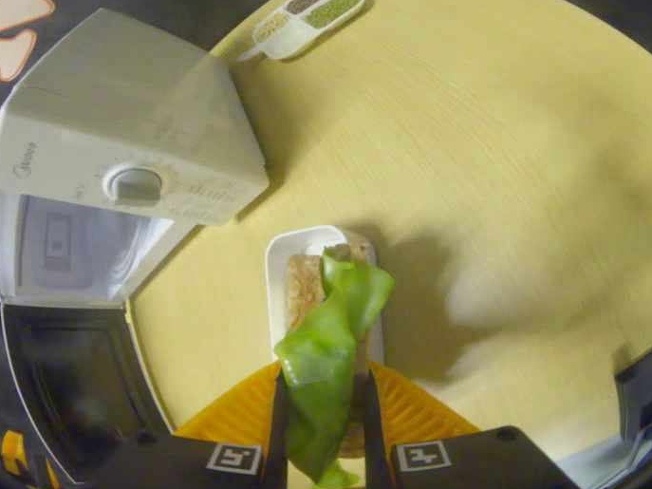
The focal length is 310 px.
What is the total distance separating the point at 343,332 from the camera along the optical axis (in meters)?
0.107

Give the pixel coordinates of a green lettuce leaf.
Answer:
(325,356)

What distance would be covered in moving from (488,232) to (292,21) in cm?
37.1

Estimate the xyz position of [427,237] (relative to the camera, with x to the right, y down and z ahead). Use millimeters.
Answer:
(71, -5, 203)

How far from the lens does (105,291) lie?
411mm

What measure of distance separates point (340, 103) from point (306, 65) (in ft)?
0.293

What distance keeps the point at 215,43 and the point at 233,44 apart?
0.078 meters

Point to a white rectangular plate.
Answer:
(280, 266)

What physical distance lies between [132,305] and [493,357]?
1.766ft

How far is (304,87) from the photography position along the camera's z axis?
279 mm

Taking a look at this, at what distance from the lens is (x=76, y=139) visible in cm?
12.4

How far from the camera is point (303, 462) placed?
8.8cm

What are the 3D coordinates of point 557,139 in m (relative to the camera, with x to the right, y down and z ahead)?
(0.163, -0.082, 0.152)

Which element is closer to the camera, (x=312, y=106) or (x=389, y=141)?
(x=389, y=141)

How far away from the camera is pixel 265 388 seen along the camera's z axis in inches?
4.21

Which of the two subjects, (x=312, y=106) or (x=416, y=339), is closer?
(x=416, y=339)

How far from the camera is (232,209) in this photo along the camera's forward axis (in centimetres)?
27.2

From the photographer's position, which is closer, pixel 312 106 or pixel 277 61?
pixel 312 106

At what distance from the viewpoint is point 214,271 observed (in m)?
0.323

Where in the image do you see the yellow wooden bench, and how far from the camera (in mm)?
[519, 157], 169 mm
